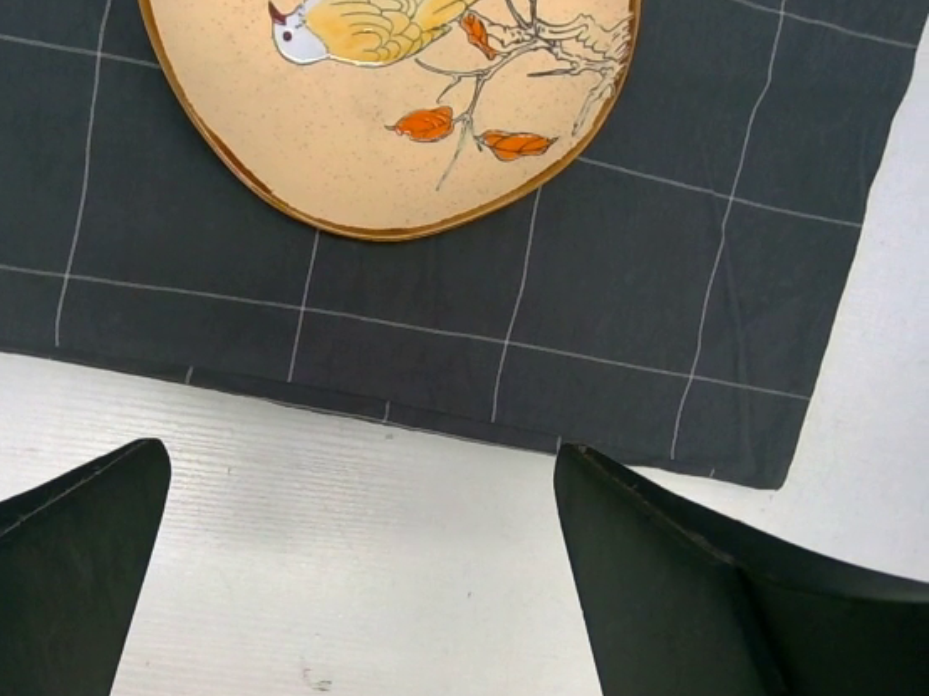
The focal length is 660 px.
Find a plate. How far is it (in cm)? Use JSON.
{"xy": [393, 84], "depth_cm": 27.2}
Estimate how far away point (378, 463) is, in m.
0.31
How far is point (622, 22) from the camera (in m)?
0.27
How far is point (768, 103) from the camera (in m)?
0.31
